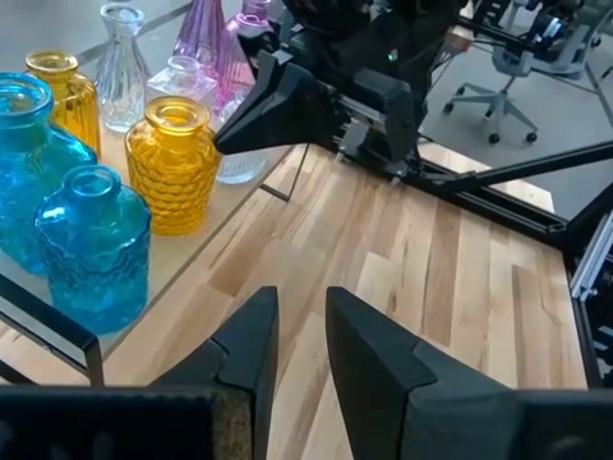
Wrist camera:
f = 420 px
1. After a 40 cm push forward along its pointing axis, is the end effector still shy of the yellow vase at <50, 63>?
No
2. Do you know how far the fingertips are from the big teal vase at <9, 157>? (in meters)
Around 0.203 m to the big teal vase at <9, 157>.
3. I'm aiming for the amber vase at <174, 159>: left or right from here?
Looks like left.
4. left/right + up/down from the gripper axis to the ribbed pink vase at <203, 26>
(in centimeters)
To center the ribbed pink vase at <203, 26> on the tool axis, the gripper moves 8.5 cm to the left and 11.6 cm up.
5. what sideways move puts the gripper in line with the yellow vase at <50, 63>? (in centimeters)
17.6 cm to the left, approximately.
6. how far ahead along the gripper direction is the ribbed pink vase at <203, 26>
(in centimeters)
That'd be 41.1 cm.
